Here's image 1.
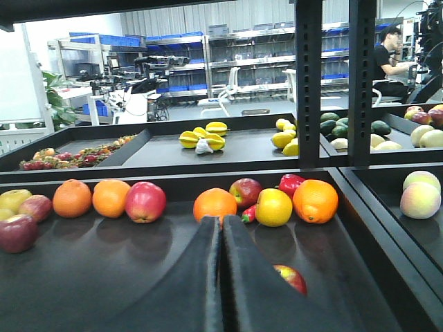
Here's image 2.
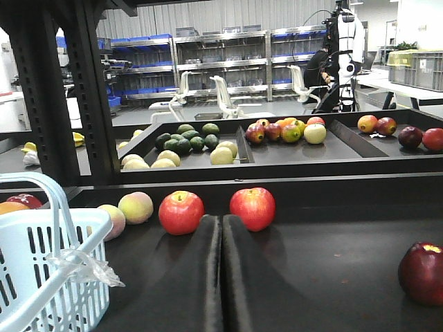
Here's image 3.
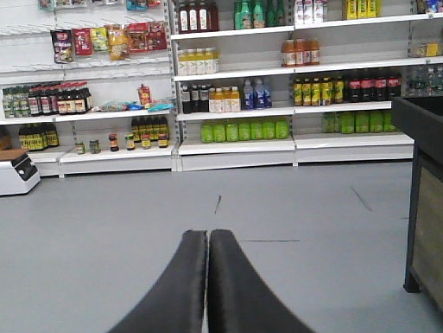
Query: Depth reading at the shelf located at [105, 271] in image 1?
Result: I'd estimate 64.1 centimetres.
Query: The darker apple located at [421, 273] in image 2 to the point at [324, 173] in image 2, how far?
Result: They're about 45.8 centimetres apart.
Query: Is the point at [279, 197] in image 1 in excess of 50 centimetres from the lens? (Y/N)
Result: Y.
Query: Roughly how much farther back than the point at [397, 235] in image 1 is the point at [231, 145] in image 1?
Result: It's 87.5 centimetres farther away.
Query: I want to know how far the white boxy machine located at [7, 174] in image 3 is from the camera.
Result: Roughly 296.5 centimetres.
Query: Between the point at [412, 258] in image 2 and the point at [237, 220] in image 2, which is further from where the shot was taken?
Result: The more distant is the point at [412, 258] in image 2.
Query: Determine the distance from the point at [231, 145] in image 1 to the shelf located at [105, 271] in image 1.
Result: Somewhere around 86.3 centimetres.
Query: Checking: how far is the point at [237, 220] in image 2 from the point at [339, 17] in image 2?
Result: Looks like 234.9 centimetres.
